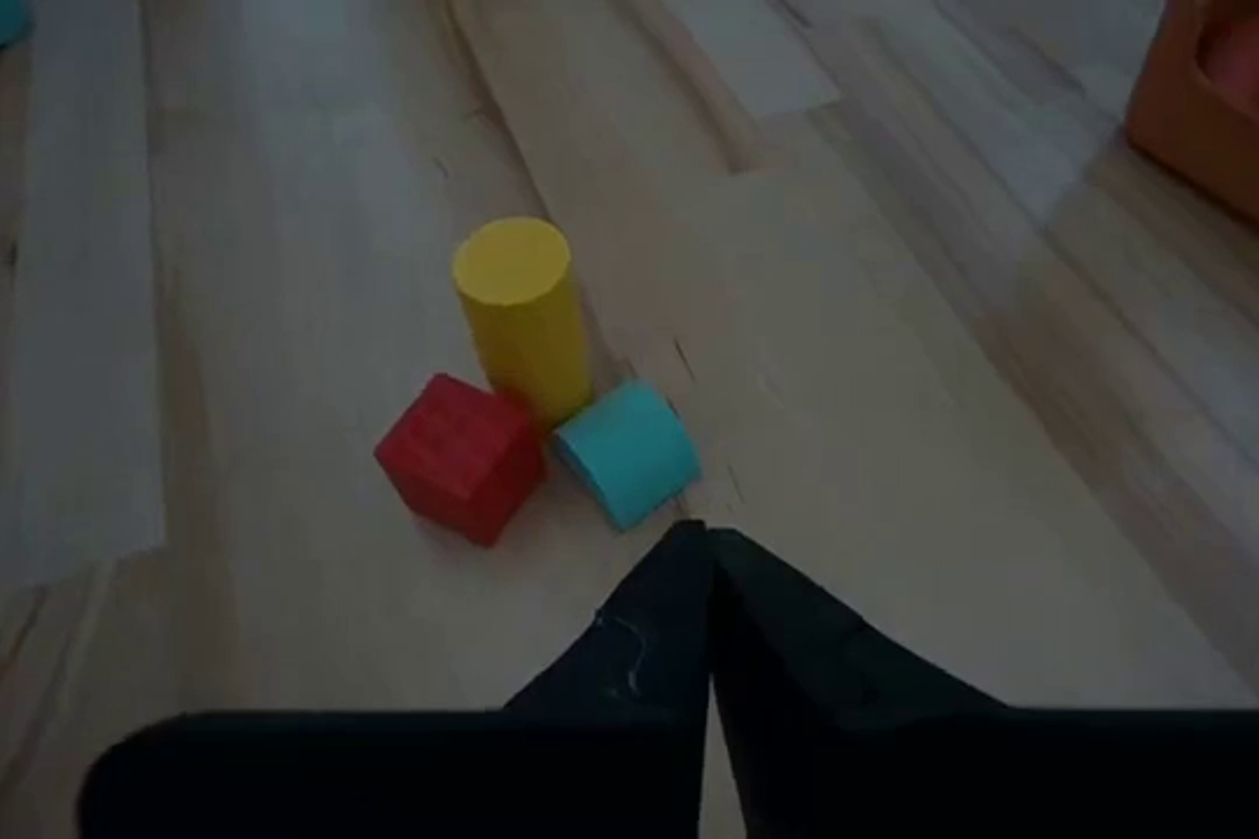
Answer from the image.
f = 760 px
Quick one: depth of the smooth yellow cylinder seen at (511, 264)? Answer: Around 186 millimetres
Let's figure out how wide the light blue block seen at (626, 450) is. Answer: Around 31 millimetres
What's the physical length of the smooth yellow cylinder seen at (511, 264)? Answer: Around 56 millimetres
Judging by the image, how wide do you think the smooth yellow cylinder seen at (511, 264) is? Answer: Around 28 millimetres
